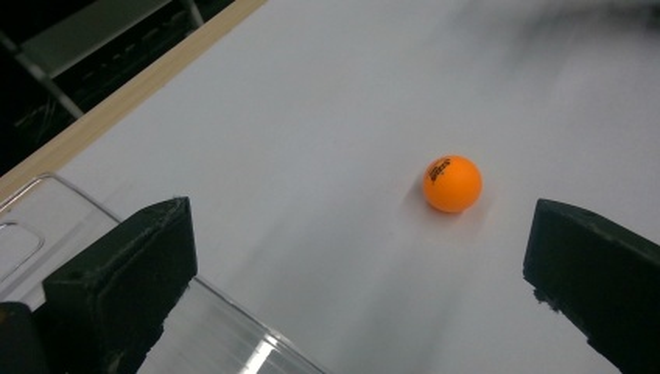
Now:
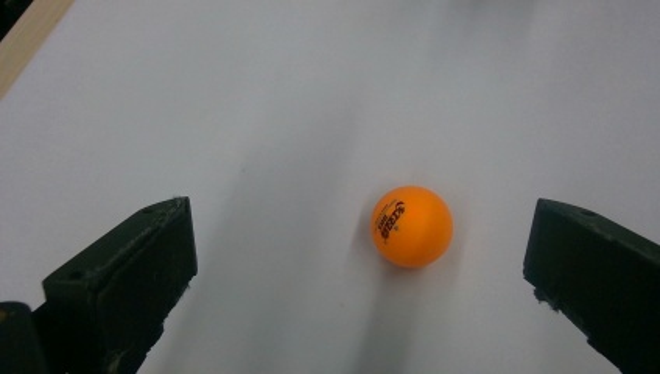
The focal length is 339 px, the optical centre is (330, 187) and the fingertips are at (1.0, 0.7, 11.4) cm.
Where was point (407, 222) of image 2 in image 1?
[450, 173]
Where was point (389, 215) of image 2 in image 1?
[439, 166]
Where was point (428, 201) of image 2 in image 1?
[467, 165]
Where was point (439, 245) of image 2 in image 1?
[470, 195]
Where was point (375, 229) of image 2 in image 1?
[427, 177]
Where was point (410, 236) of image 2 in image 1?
[451, 181]
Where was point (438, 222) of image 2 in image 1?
[472, 179]
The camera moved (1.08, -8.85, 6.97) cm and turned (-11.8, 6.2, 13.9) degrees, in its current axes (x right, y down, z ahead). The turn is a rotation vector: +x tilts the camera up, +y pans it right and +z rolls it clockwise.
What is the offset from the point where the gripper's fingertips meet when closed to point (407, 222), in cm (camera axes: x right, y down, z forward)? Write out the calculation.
Match in image 1: (450, 173)
Lens distortion: small
Corrected for the turn = (450, 173) rotated by (11.8, -6.2, -13.9) degrees = (399, 79)
Shift in y = 79 - 222 = -143 px
Pixels from centre = 79 - 187 = -108 px
Depth = (focal length · move down - pixels from centre · move ahead) / shift = (339 · (-8.85) - (-108) · 6.97) / (-143) = (-3000.15 - (-752.76)) / (-143) = -2247.39 / (-143) = 15.7 cm
Right of the camera = (x - centre x) · depth / focal length = (407 - 330) · 15.7 / 339 = 3.6 cm
Down from the camera = (y - centre y) · depth / focal length = (222 - 187) · 15.7 / 339 = 1.6 cm
From the fingertips = (right, down, depth) - fingertips = (3.6, 1.6, 15.7) - (1.0, 0.7, 11.4) = (2.6, 0.9, 4.3) cm
If I closed now, would that point be between the fingertips? no
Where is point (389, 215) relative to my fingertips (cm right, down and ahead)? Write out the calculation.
Match in image 1: (439, 166)
Lens distortion: small
Corrected for the turn = (439, 166) rotated by (11.8, -6.2, -13.9) degrees = (387, 74)
Shift in y = 74 - 215 = -141 px
Pixels from centre = 74 - 187 = -113 px
Depth = (focal length · move down - pixels from centre · move ahead) / shift = (339 · (-8.85) - (-113) · 6.97) / (-141) = (-3000.15 - (-787.61)) / (-141) = -2212.54 / (-141) = 15.7 cm
Right of the camera = (x - centre x) · depth / focal length = (389 - 330) · 15.7 / 339 = 2.7 cm
Down from the camera = (y - centre y) · depth / focal length = (215 - 187) · 15.7 / 339 = 1.3 cm
From the fingertips = (right, down, depth) - fingertips = (2.7, 1.3, 15.7) - (1.0, 0.7, 11.4) = (1.7, 0.6, 4.3) cm
If I closed now, would that point be between the fingertips? no
